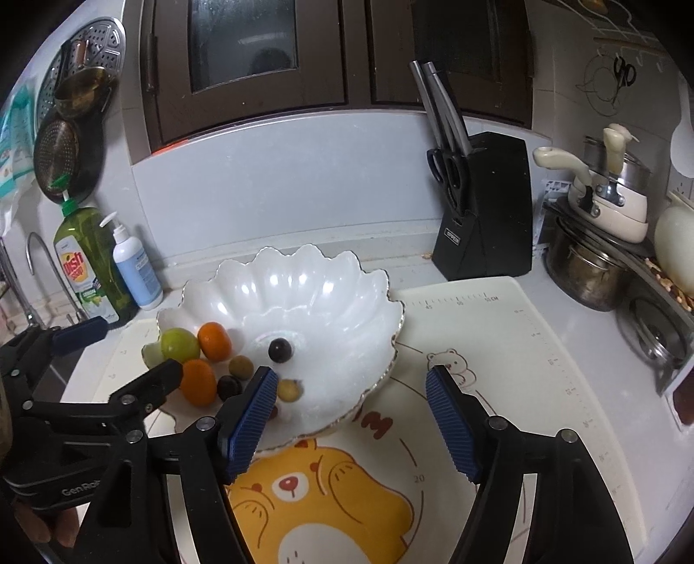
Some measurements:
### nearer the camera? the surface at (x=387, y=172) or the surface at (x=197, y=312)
surface at (x=197, y=312)

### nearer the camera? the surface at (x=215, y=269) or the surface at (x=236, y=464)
surface at (x=236, y=464)

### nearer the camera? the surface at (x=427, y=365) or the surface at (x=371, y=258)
surface at (x=427, y=365)

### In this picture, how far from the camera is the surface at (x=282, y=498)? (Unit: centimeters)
17.7

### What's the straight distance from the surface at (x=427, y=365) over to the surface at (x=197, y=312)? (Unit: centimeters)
29.6

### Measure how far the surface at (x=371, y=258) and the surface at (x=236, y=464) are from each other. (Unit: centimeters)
41.5

